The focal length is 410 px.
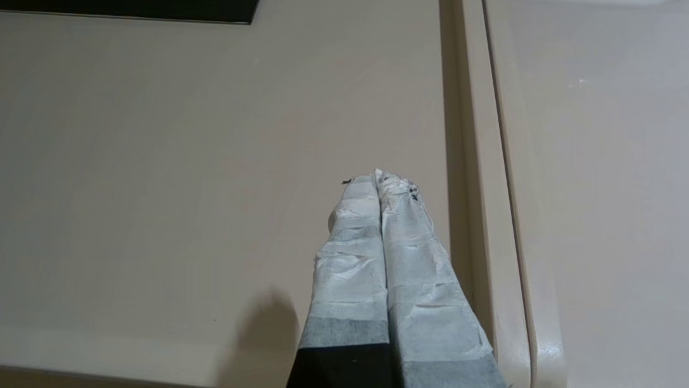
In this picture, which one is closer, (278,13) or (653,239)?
(653,239)

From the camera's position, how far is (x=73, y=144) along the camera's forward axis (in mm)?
262

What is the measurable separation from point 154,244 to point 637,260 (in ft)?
0.899

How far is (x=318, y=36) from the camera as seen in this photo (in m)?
0.320

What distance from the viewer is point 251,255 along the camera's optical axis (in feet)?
0.711

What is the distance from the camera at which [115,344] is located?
0.685 feet

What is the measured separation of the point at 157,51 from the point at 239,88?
8.4 cm

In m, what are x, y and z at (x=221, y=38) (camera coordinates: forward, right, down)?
(0.321, -0.096, -0.121)

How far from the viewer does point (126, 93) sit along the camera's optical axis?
0.288m

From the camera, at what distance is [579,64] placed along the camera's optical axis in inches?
12.35

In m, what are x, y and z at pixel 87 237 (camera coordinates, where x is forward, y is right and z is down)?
(0.223, -0.142, 0.024)

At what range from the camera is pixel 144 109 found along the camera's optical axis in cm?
27.8

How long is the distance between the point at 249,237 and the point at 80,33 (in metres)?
0.249

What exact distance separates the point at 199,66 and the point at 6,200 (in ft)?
0.490

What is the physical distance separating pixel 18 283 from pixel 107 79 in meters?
0.156

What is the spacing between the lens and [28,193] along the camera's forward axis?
24.1 cm

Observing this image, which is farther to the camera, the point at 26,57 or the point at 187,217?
the point at 26,57

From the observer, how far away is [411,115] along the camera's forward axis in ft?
0.890

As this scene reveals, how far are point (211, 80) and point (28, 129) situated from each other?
125 millimetres

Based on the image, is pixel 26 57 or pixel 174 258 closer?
pixel 174 258

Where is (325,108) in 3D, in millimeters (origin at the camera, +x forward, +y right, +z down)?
(274, -13, -57)
